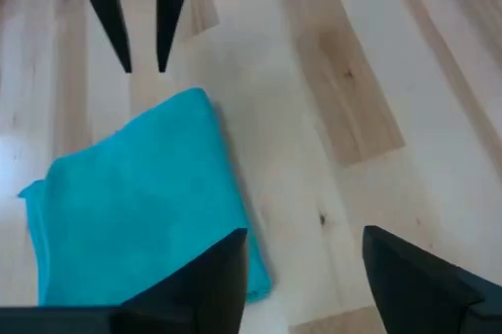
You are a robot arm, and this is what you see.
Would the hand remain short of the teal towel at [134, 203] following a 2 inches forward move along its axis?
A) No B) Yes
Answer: B
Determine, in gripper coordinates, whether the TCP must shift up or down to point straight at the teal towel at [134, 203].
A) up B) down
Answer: B
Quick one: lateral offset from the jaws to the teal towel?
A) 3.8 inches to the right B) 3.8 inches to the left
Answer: B
